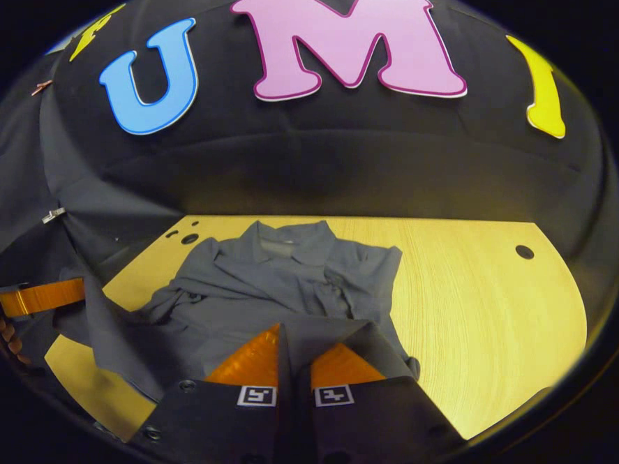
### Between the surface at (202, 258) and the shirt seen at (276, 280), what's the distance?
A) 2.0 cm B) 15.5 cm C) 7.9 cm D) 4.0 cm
B) 15.5 cm

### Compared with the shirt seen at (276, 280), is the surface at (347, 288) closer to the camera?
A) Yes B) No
A) Yes

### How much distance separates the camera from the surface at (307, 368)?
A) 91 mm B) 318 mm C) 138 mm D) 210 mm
A) 91 mm

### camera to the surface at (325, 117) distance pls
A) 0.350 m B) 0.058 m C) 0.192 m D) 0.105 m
A) 0.350 m

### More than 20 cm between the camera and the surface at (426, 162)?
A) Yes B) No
A) Yes

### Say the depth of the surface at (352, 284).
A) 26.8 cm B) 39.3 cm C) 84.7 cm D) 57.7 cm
A) 26.8 cm

